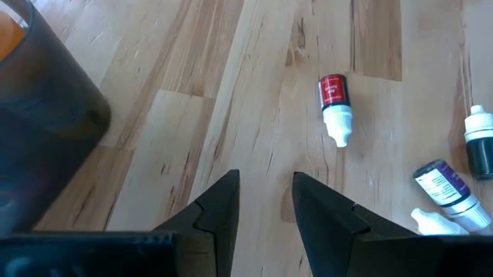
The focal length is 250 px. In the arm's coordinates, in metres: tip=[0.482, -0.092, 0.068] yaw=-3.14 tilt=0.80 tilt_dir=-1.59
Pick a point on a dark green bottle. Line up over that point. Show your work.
Dark green bottle: pixel (479, 142)
Where the gripper would land: (263, 206)
Offset right in the image ≈ 0.135 m
Offset up in the image ≈ 0.036 m
Image right, in the arm's axes = (cos(yaw), sin(yaw)) = (cos(-3.14), sin(-3.14)) = (-1.000, -0.002)
Image up, in the arm's axes = (-sin(yaw), cos(yaw)) = (0.002, -1.000)
Move = offset right × image right + offset up × image up = 0.135 × (-1.000, -0.002) + 0.036 × (0.002, -1.000) = (-0.135, -0.036) m
Goal = tip + move = (0.482, -0.092) + (-0.135, -0.036) = (0.347, -0.128) m
Distance to move = √((-0.135)² + (-0.036)²) = 0.140 m
Already lined up (within 0.02 m)? 0.140 ≥ 0.02, so no
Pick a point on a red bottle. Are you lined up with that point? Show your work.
Red bottle: pixel (335, 106)
Where the gripper would land: (263, 206)
Offset right in the image ≈ 0.048 m
Offset up in the image ≈ 0.061 m
Image right, in the arm's axes = (cos(yaw), sin(yaw)) = (cos(-3.14), sin(-3.14)) = (-1.000, -0.002)
Image up, in the arm's axes = (-sin(yaw), cos(yaw)) = (0.002, -1.000)
Move = offset right × image right + offset up × image up = 0.048 × (-1.000, -0.002) + 0.061 × (0.002, -1.000) = (-0.048, -0.061) m
Goal = tip + move = (0.482, -0.092) + (-0.048, -0.061) = (0.434, -0.153) m
Distance to move = √((-0.048)² + (-0.061)²) = 0.078 m
Lined up (within 0.02 m)? 0.078 ≥ 0.02, so no
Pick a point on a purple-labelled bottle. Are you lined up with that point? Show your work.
Purple-labelled bottle: pixel (448, 188)
Where the gripper would land: (263, 206)
Offset right in the image ≈ 0.105 m
Offset up in the image ≈ 0.007 m
Image right, in the arm's axes = (cos(yaw), sin(yaw)) = (cos(-3.14), sin(-3.14)) = (-1.000, -0.002)
Image up, in the arm's axes = (-sin(yaw), cos(yaw)) = (0.002, -1.000)
Move = offset right × image right + offset up × image up = 0.105 × (-1.000, -0.002) + 0.007 × (0.002, -1.000) = (-0.105, -0.007) m
Goal = tip + move = (0.482, -0.092) + (-0.105, -0.007) = (0.377, -0.099) m
Distance to move = √((-0.105)² + (-0.007)²) = 0.105 m
Lined up (within 0.02 m)? 0.105 ≥ 0.02, so no
